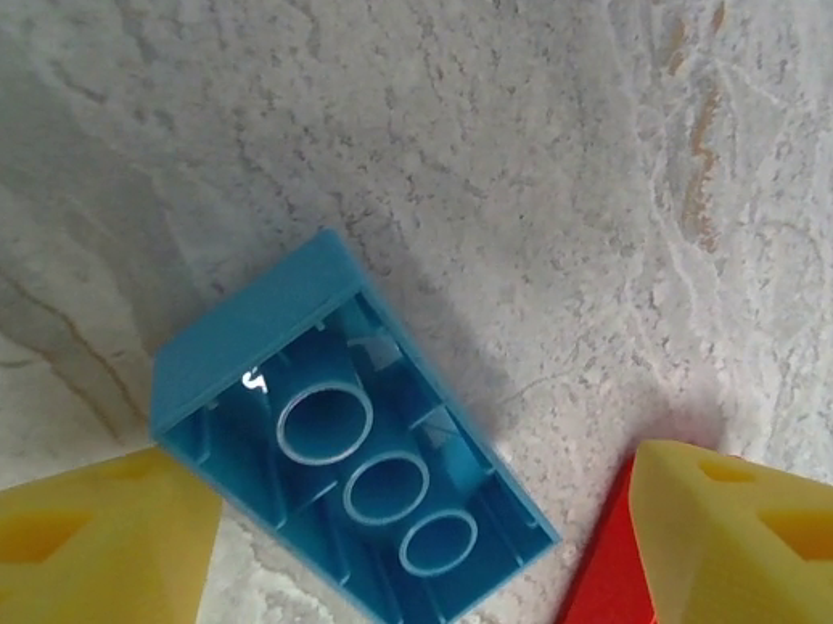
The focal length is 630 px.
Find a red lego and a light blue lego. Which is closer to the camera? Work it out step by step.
Red lego: pixel (602, 595), depth ≈ 14.2 cm
Light blue lego: pixel (361, 462), depth ≈ 8.8 cm
Compare the depths: 8.8 < 14.2
Closer to the camera: light blue lego
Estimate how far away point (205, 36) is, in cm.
8.3
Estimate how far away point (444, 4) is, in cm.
9.2
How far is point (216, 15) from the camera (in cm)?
8.2
